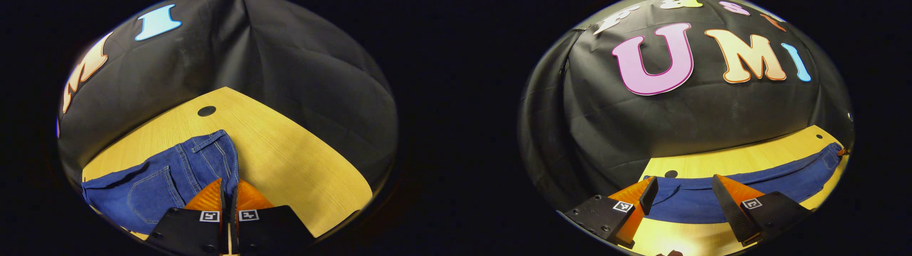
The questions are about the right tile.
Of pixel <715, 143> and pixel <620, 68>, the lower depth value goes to pixel <620, 68>.
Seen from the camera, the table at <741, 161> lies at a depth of 42 centimeters.
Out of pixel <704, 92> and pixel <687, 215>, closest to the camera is pixel <687, 215>.
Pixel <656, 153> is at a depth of 53 centimeters.
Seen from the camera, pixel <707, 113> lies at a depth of 42 centimeters.
